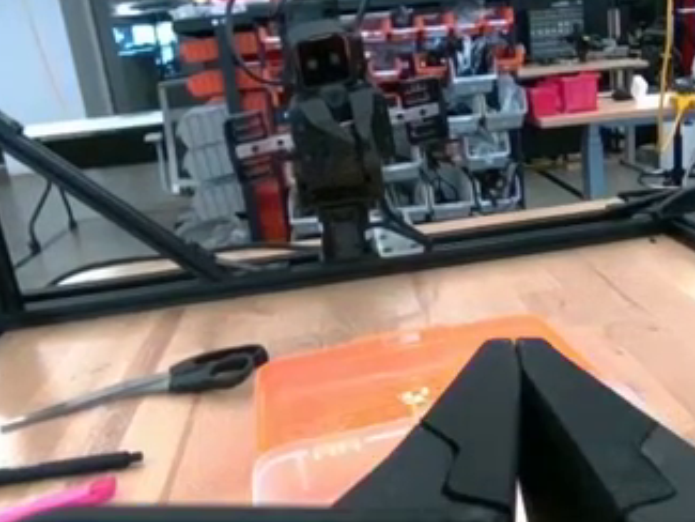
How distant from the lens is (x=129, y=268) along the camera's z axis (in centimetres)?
86.0

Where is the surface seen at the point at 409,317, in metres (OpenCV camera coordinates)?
(0.059, 0.052, 0.643)

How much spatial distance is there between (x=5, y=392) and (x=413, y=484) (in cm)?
63.3

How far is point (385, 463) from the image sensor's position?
0.221ft

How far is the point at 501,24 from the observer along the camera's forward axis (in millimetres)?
2216

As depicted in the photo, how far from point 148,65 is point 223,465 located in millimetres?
4858

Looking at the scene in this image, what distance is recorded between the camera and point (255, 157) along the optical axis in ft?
1.91

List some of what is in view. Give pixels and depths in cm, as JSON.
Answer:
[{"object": "scissors", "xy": [144, 384], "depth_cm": 58.5}]

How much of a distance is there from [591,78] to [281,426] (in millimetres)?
2229

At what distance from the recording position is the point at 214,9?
2571 millimetres

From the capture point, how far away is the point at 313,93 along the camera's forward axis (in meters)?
0.57

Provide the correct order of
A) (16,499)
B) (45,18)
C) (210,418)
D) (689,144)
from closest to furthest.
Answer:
(16,499), (210,418), (689,144), (45,18)

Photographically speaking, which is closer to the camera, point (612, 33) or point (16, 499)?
point (16, 499)

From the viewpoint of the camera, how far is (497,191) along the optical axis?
2.37 m

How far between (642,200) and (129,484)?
0.64 m

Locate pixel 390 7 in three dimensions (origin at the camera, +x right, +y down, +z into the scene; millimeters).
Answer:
(145, -833, 2255)

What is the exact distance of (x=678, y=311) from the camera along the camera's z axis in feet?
1.85

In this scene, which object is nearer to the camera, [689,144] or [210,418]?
[210,418]
